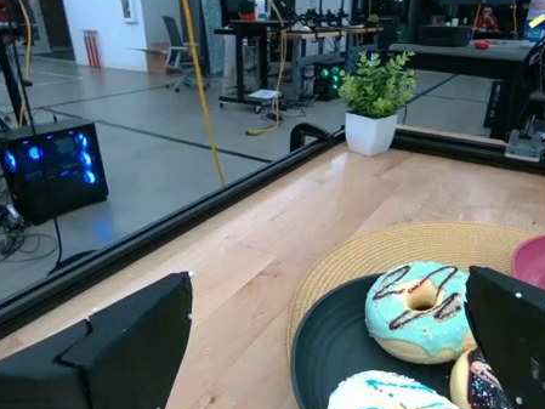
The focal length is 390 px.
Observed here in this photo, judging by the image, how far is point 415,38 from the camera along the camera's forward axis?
1287 mm

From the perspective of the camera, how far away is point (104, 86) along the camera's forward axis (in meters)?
5.479

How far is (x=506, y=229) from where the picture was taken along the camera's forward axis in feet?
1.446

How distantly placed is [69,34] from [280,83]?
3603 millimetres

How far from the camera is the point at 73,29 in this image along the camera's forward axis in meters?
5.998

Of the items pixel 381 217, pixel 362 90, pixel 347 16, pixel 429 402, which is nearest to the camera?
pixel 429 402

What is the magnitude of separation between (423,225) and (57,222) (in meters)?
2.346

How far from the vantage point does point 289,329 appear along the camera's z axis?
0.305 meters

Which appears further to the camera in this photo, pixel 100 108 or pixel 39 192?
pixel 100 108

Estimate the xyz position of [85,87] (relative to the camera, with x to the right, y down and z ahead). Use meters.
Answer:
(-2.480, -1.548, 5.338)

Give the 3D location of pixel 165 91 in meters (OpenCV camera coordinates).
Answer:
(-1.501, -1.591, 5.634)

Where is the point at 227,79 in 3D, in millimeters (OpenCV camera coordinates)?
(-582, -1634, 5198)

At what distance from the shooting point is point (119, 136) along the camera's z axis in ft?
12.654

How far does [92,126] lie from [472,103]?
3.909 metres

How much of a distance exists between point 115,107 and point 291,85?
2200 mm

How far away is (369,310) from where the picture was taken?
0.282 metres

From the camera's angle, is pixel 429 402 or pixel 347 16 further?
pixel 347 16

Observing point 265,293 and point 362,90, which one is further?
point 362,90

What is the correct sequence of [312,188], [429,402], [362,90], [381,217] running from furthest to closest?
[362,90]
[312,188]
[381,217]
[429,402]

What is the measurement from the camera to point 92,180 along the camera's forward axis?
8.420ft

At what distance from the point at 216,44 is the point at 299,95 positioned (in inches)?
48.45

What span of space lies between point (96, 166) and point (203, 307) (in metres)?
2.504

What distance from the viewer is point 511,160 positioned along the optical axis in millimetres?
619
